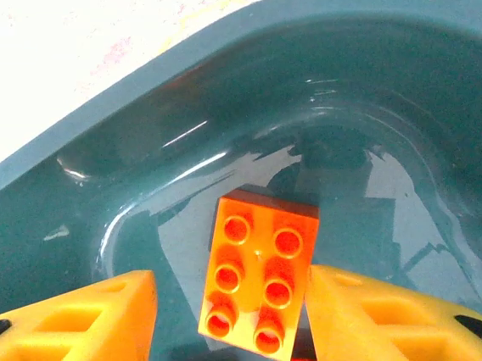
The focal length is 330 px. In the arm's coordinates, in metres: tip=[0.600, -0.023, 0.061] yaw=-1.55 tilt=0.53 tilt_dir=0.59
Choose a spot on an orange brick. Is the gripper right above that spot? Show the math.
Orange brick: pixel (264, 238)
Going straight down, the gripper lands at: (241, 269)
Offset right in the picture ~ 0.008 m
Offset up in the picture ~ 0.010 m
Picture right, in the arm's axes = (cos(yaw), sin(yaw)) = (cos(-1.55), sin(-1.55)) = (0.021, -1.000)
Picture up, in the arm's axes = (-sin(yaw), cos(yaw)) = (1.000, 0.021)
Move = offset right * picture right + offset up * picture up = 0.008 * (0.021, -1.000) + 0.010 * (1.000, 0.021) = (0.010, -0.008) m
New position = tip + move = (0.600, -0.023) + (0.010, -0.008) = (0.610, -0.031) m
Length of the move = sqrt(0.010**2 + (-0.008)**2) = 0.013 m
Lined up (within 0.02 m)? 0.013 < 0.02, so yes
